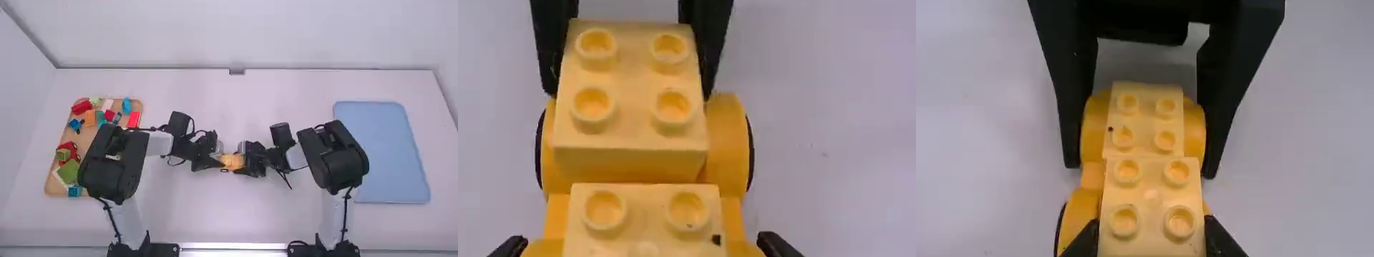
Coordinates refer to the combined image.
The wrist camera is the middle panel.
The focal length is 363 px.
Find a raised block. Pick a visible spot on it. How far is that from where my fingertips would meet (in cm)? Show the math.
Where the fingertips would meet: at (645, 255), depth ≈ 9.5 cm
Raised block: at (628, 91), depth ≈ 8.2 cm
Forward = object depth - fingertip depth = 8.2 - 9.5 = -1.3 cm
Right of the fingertips ≈ -0.4 cm
Down from the fingertips ≈ -4.2 cm
Total distance = √(forward² + right² + down²) = √((-1.3)² + (-0.4)² + (-4.2)²) = 4.4 cm
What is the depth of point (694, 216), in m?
0.073
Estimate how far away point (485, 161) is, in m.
0.126
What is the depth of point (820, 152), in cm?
13.0
